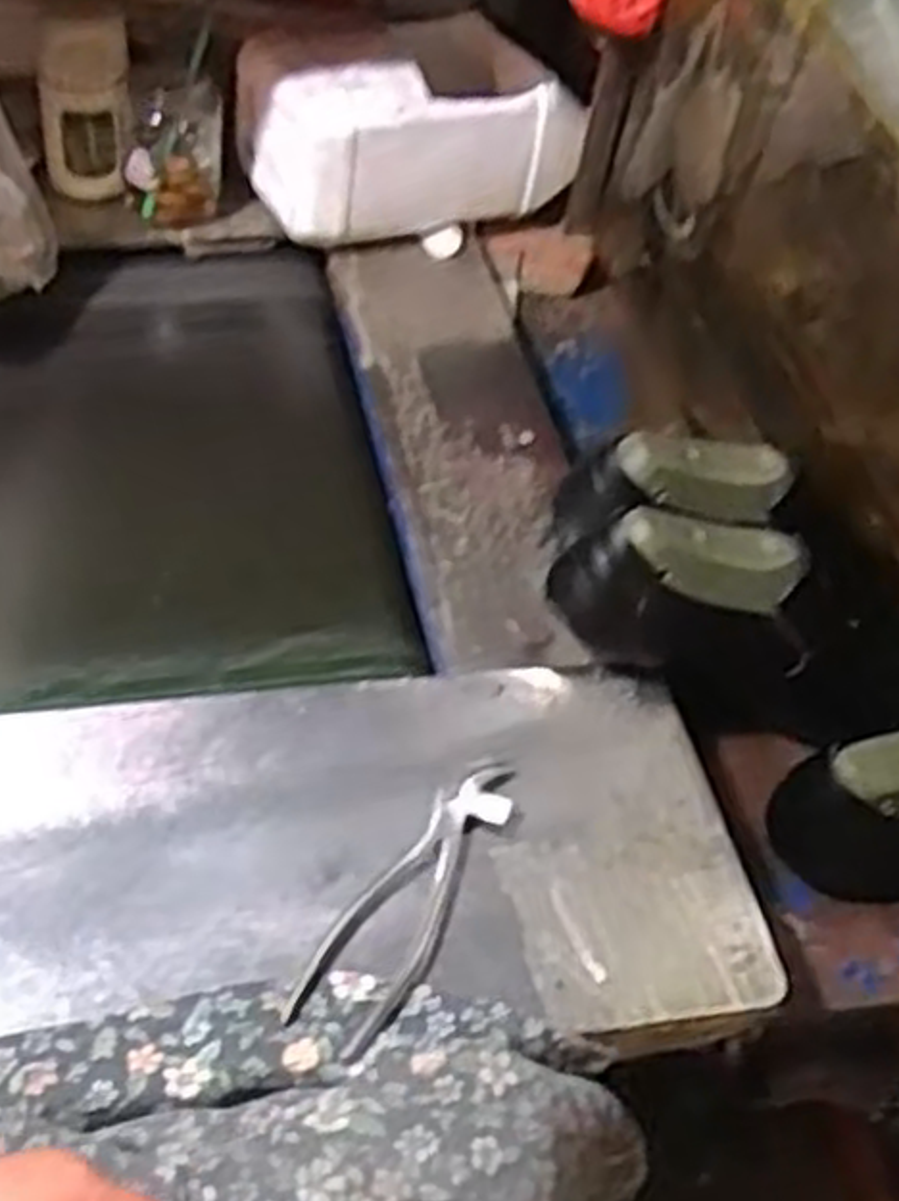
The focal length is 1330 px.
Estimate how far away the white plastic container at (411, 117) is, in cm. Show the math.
Edges: (238, 155), (588, 115)
True size across the line of sight ≈ 30.2 cm
Size in pixels = √((588 − 238)² + (155 − 115)²) = 352 px
Distance from the camera = focal length × true size ÷ size in pixels = 1330 × 30.2 ÷ 352 = 114.1 cm
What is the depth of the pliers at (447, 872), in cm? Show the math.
Edges: (492, 766), (290, 1025)
True size across the line of sight ≈ 17.3 cm
Size in pixels = √((492 − 290)² + (1025 − 766)²) = 328 px
Distance from the camera = focal length × true size ÷ size in pixels = 1330 × 17.3 ÷ 328 = 70.1 cm
